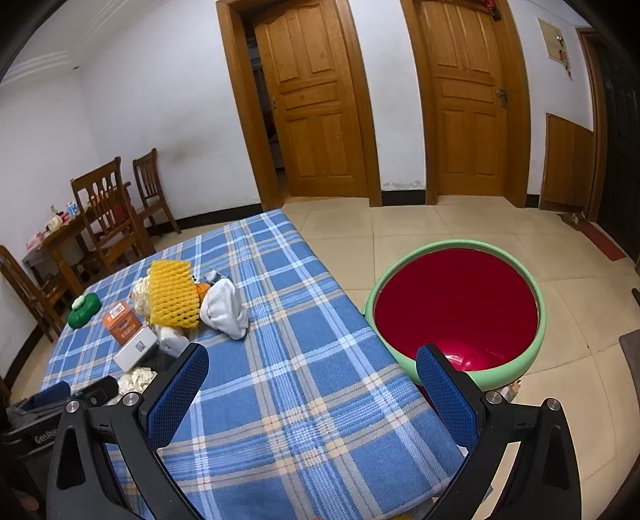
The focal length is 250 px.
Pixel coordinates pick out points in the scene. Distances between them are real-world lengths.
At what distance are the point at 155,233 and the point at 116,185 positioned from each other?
51.22 inches

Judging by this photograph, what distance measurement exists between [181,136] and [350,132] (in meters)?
1.44

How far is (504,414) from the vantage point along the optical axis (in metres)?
0.05

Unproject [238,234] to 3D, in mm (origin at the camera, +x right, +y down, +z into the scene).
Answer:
(-148, -76, 460)

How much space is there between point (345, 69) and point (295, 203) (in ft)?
4.15

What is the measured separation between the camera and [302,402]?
174 mm

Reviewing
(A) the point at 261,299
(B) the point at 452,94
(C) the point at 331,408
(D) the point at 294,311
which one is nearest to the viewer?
(C) the point at 331,408

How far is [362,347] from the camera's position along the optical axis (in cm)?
20.6

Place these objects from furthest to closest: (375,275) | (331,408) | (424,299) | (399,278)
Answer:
(375,275), (424,299), (399,278), (331,408)

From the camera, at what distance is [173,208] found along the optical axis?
2.14 metres

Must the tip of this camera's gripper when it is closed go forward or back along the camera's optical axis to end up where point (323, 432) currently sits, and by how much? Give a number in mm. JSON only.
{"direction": "forward", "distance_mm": 20}

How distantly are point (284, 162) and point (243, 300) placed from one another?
2154 mm

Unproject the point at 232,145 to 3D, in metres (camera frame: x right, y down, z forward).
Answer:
(-0.656, -1.029, 1.709)

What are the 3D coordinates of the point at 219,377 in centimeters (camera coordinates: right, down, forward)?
(-8.9, 9.6, 20.5)

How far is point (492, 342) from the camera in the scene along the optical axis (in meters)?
0.35

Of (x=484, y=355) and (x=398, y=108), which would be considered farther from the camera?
(x=398, y=108)

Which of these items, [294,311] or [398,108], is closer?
[294,311]

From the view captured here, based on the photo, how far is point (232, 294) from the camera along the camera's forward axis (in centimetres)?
23.2

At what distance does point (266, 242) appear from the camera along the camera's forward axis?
0.41 m

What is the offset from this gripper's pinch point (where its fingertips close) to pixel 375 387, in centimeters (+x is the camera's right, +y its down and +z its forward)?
(4.6, 5.0, 4.3)

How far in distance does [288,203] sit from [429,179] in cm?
125.0

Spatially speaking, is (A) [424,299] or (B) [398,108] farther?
(B) [398,108]

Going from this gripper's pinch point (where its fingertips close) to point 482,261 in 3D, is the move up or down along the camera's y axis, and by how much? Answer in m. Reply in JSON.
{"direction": "up", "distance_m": 0.056}

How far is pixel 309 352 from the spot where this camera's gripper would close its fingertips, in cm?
9.0

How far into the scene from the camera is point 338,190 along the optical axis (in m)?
2.09

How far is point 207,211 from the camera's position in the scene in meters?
2.12

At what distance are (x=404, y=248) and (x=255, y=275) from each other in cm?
115.1
